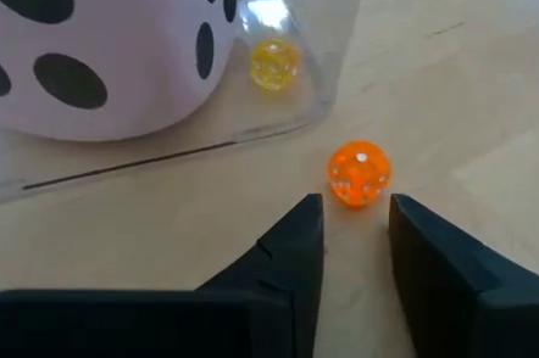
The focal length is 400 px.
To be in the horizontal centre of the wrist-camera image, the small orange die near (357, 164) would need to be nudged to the left.
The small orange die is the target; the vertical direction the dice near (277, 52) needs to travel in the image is down.
